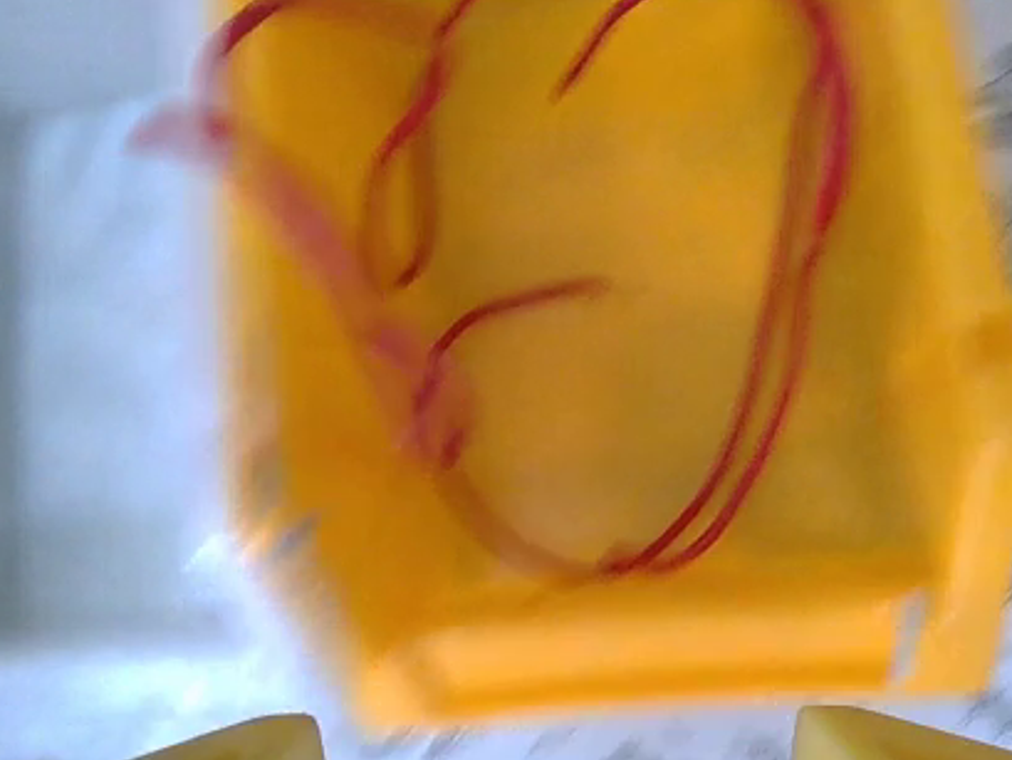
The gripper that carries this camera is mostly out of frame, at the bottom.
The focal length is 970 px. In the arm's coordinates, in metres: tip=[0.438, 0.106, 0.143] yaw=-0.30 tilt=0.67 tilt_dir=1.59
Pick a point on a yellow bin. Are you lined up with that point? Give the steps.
Yellow bin: at (590, 649)
Where the gripper would land, going straight down: (670, 668)
Gap right in the image ~ -0.015 m
Gap up in the image ~ 0.004 m
Image right, in the arm's axes = (cos(yaw), sin(yaw)) = (cos(-0.30), sin(-0.30)) = (0.955, -0.296)
Image up, in the arm's axes = (-sin(yaw), cos(yaw)) = (0.296, 0.955)
Move = gap right * image right + gap up * image up = -0.015 * (0.955, -0.296) + 0.004 * (0.296, 0.955) = (-0.013, 0.008) m
New position = tip + move = (0.438, 0.106) + (-0.013, 0.008) = (0.425, 0.114) m
Length of the move = sqrt((-0.013)**2 + 0.008**2) = 0.015 m
Lined up (within 0.02 m)? 0.015 < 0.02, so yes
